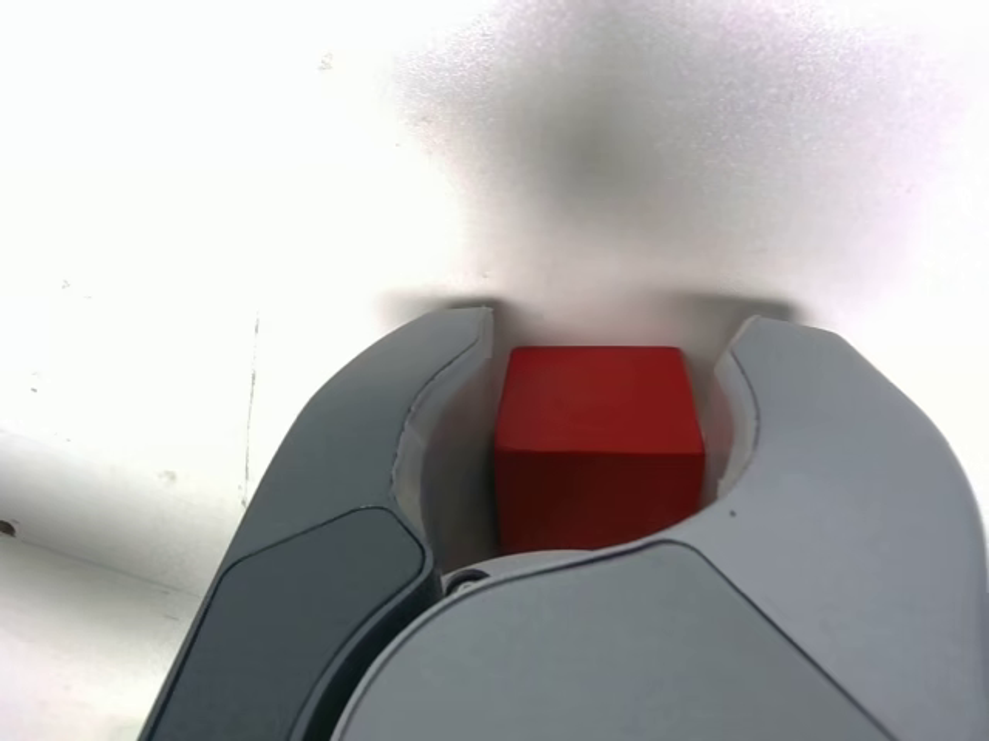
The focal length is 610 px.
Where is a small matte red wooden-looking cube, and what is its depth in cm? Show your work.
Location: (598, 446)
Opposite edges: (495, 450), (702, 450)
Apparent span = 702 - 495 = 207 px
Physical span ≈ 3.8 cm
Depth = focal length × physical span / apparent span = 610 × 3.8 / 207 = 11.2 cm
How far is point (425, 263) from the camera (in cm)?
13.9
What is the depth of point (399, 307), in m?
0.147
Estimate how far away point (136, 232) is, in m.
0.145
